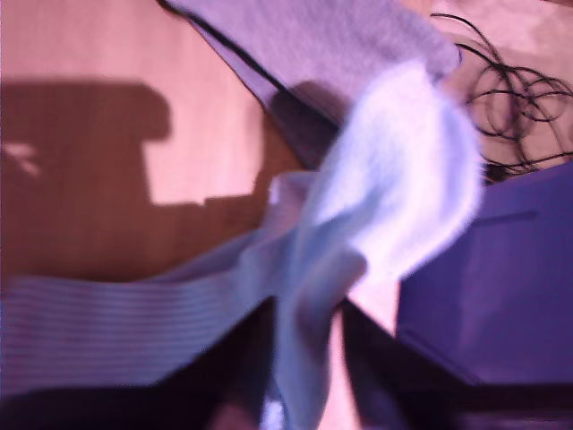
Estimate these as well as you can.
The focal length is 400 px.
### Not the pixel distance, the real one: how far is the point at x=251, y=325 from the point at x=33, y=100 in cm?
15.8cm

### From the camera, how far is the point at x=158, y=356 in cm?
20.2cm

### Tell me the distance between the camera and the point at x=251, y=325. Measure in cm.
10.9cm

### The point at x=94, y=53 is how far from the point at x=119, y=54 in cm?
1.1cm

